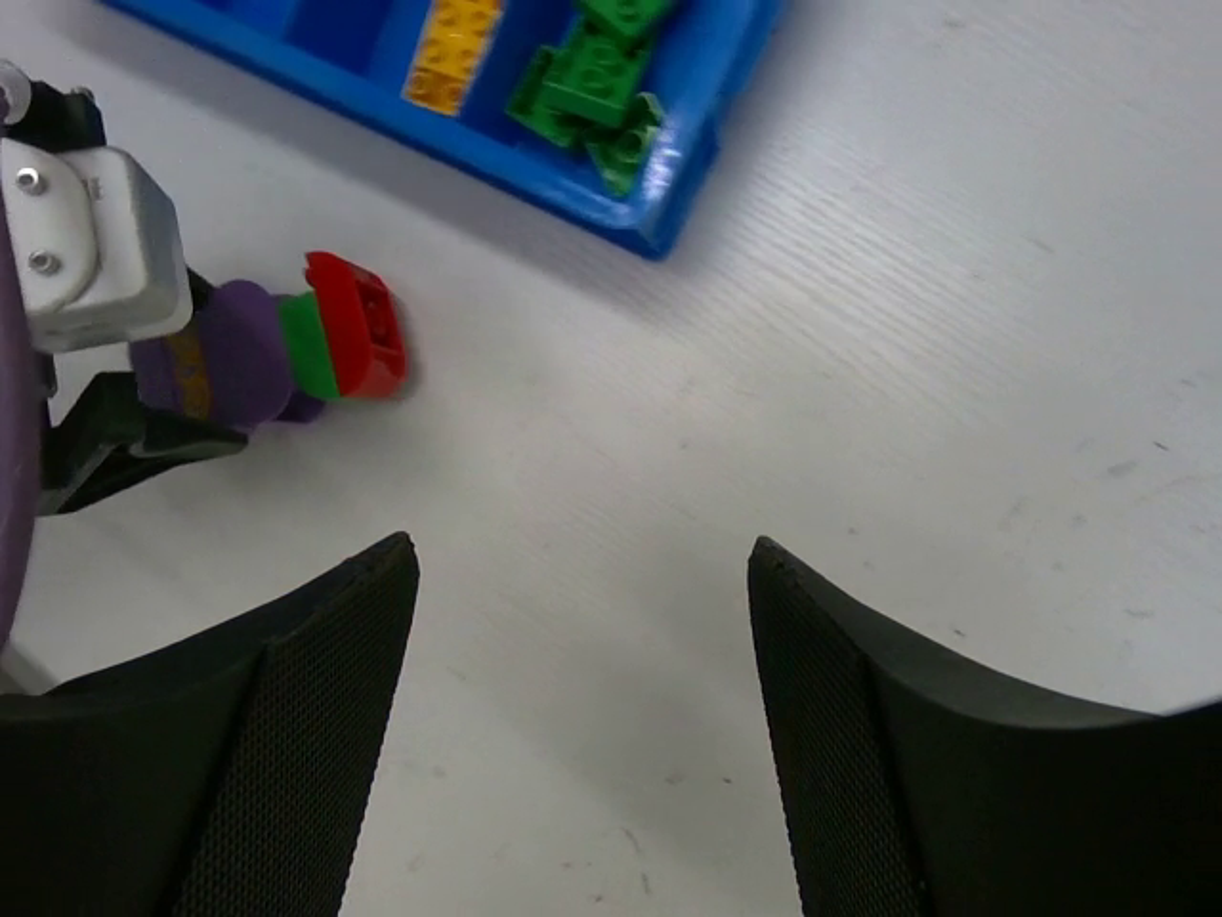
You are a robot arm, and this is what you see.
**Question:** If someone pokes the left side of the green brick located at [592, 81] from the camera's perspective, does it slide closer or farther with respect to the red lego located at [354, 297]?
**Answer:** farther

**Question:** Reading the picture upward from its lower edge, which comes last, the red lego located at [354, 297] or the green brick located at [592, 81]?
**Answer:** the green brick

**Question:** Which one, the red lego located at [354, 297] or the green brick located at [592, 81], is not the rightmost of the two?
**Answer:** the red lego

